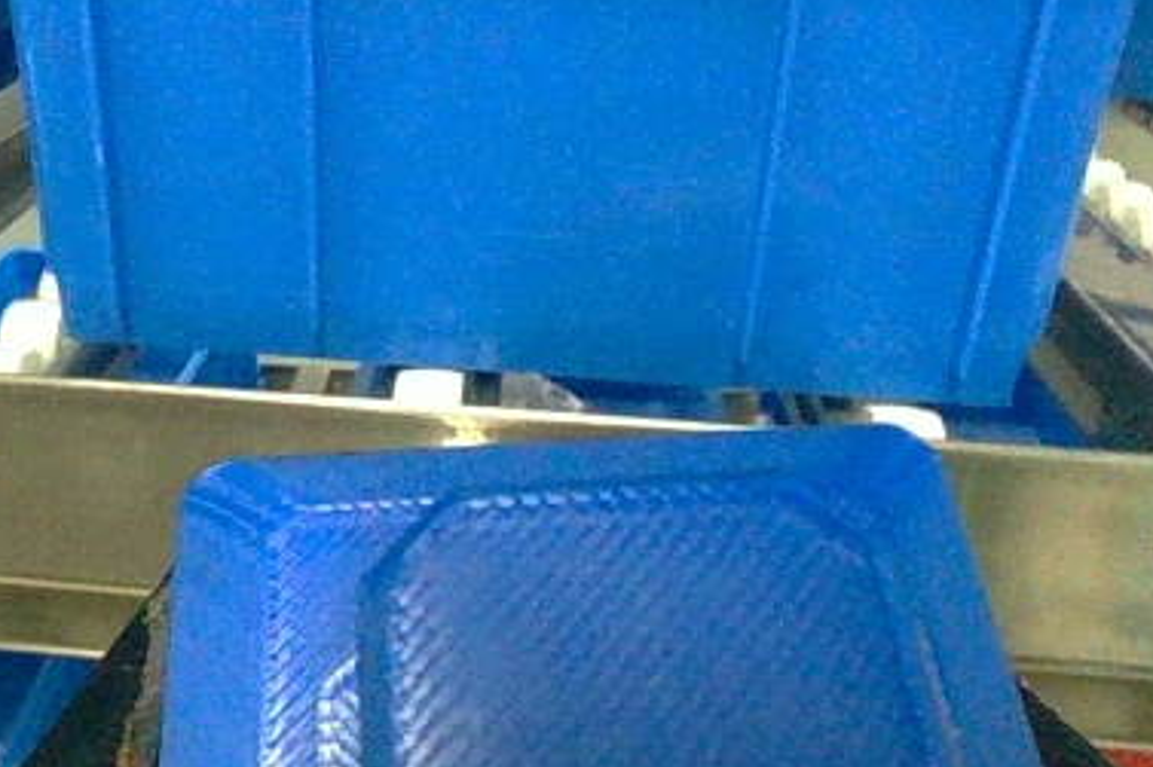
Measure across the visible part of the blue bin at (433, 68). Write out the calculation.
Physical size ≈ 30.6 cm
Edges: (22, 40), (1099, 114)
Size in the image = √((1099 - 22)² + (114 - 40)²) = 1080 px
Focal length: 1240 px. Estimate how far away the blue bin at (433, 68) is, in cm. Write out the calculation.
Distance from the camera = focal length · physical size / size in the image = 1240 · 30.6 / 1080 = 35.1 cm
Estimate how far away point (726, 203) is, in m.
0.359
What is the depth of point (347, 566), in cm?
6.7
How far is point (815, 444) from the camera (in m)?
0.072
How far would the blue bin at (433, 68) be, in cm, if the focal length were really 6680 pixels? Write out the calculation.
Distance from the camera = focal length · physical size / size in the image = 6680 · 30.6 / 1080 = 189.3 cm
